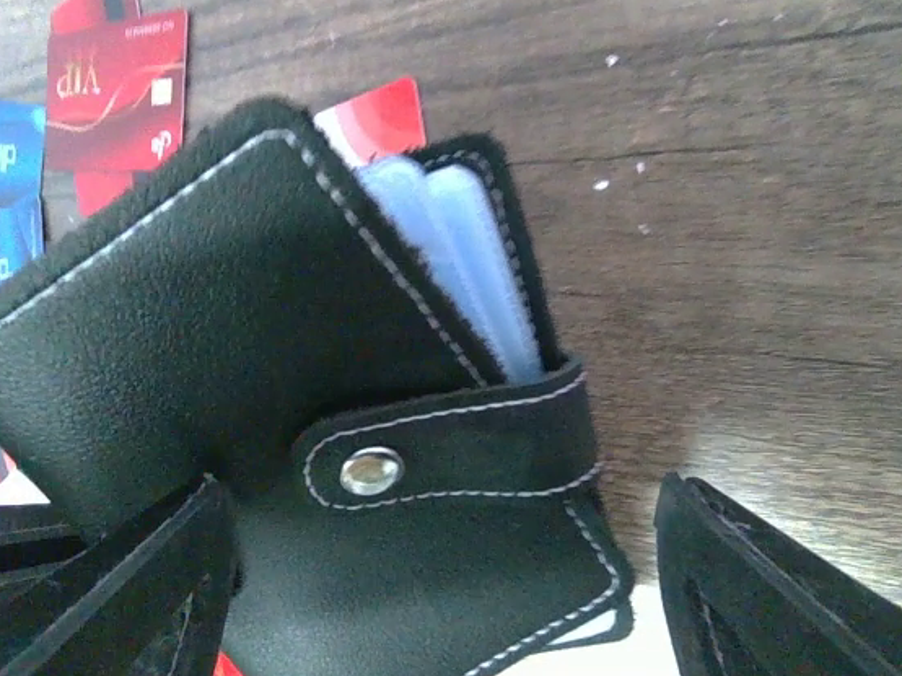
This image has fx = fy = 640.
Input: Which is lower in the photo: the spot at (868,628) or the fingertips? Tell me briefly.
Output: The spot at (868,628) is lower in the photo.
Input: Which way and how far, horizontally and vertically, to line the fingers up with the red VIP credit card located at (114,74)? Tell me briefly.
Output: 122 mm left and 44 mm up should do it.
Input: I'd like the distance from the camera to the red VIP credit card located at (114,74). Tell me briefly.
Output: About 232 mm.
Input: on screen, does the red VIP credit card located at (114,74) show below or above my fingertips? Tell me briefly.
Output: In the 2D image, the red VIP credit card located at (114,74) is above the fingertips.
